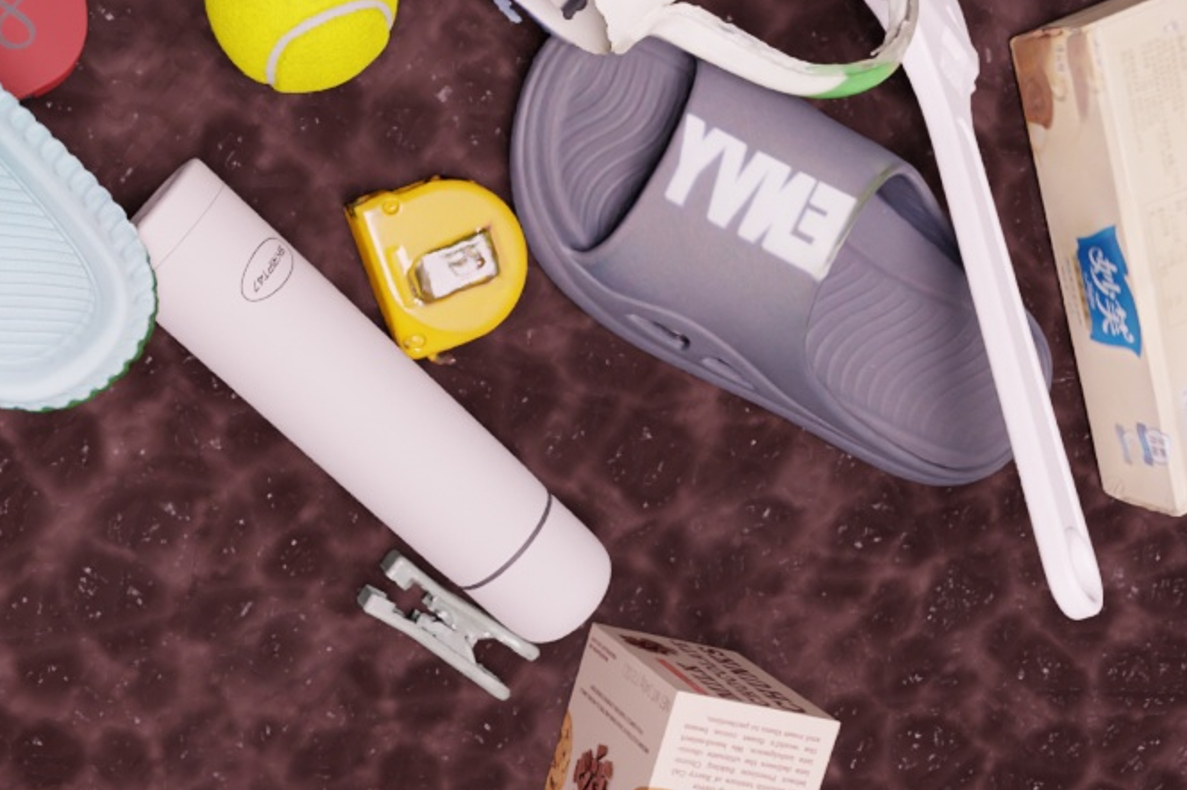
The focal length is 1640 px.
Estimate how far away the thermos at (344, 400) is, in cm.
61.3
